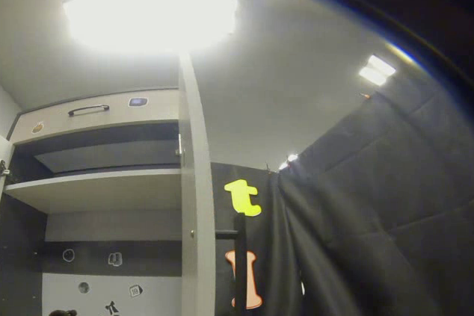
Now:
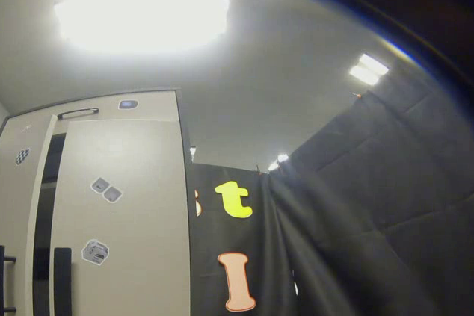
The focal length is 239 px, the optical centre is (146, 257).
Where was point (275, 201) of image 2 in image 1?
[284, 200]
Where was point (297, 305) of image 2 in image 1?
[302, 304]
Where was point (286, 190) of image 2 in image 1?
[295, 189]
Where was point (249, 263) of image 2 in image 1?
[257, 261]
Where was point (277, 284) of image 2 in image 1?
[284, 283]
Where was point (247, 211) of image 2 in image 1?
[256, 209]
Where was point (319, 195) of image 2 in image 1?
[327, 195]
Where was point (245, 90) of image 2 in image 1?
[255, 89]
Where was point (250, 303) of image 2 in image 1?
[257, 301]
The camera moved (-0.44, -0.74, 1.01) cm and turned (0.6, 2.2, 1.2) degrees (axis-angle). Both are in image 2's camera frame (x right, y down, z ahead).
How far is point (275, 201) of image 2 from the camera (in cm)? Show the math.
Same point in image 1: (284, 200)
Lens distortion: too large to triangulate
Depth ~ 123.4 cm
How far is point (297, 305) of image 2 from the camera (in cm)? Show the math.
Same point in image 1: (302, 304)
Lens distortion: too large to triangulate
Depth ~ 100.7 cm
